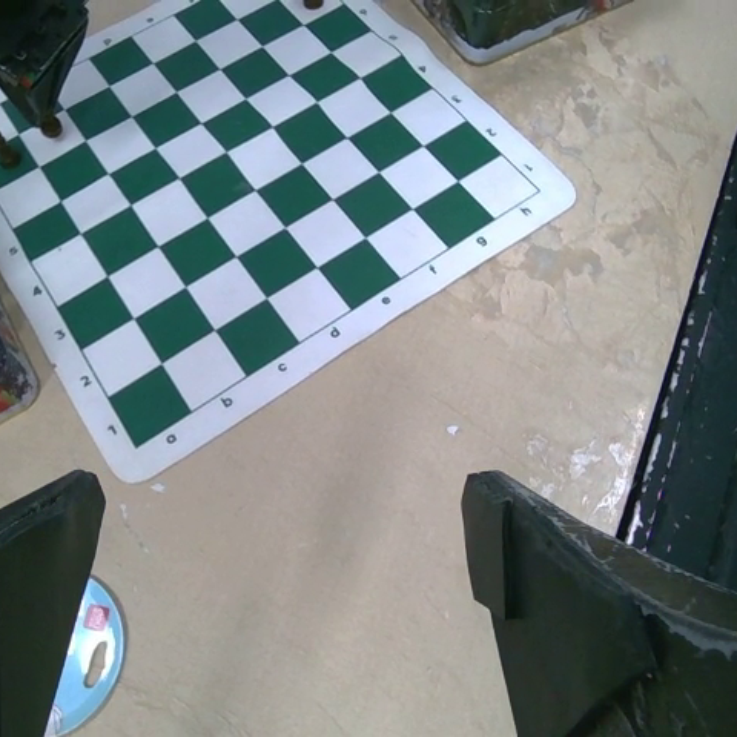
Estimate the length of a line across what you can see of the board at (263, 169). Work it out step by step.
True span ≈ 33.0 cm
Edge pixels: (23, 307), (442, 68)
Span in pixels = √((442 - 23)² + (307 - 68)²) = 482 px
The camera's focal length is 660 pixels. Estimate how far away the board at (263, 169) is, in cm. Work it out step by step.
Distance from the camera = focal length × true span / span in pixels = 660 × 33.0 / 482 = 45.2 cm
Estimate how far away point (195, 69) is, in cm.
48.4
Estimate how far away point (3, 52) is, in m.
0.347
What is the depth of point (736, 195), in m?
0.412
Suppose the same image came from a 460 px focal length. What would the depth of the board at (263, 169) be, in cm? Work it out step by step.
Distance from the camera = focal length × true span / span in pixels = 460 × 33.0 / 482 = 31.5 cm
